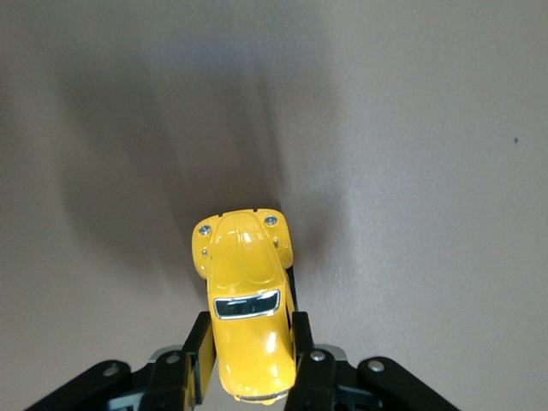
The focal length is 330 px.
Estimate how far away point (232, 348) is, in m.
0.14
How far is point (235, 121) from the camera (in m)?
0.15
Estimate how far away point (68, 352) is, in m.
0.18
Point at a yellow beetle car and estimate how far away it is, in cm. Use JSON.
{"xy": [242, 253], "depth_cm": 13.9}
